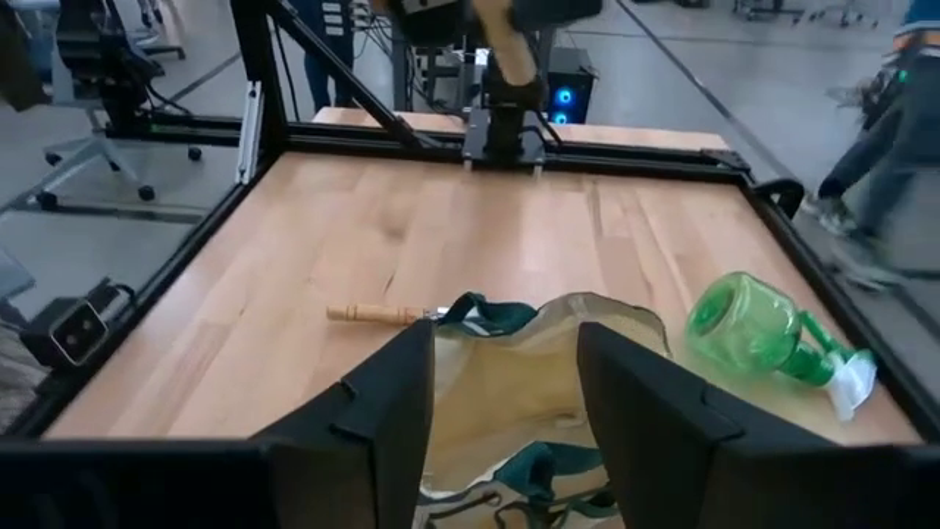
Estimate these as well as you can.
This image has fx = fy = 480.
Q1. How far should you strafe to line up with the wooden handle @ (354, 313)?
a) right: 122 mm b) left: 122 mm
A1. b

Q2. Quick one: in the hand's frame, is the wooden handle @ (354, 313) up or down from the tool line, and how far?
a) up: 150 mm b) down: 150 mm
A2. b

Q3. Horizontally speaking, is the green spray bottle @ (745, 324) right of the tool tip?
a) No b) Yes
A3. b

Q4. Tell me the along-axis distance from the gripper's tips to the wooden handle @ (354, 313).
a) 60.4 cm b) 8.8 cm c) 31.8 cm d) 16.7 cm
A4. c

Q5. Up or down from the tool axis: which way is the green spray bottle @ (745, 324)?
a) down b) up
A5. a

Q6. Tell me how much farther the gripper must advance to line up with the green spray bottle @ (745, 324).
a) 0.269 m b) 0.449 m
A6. a

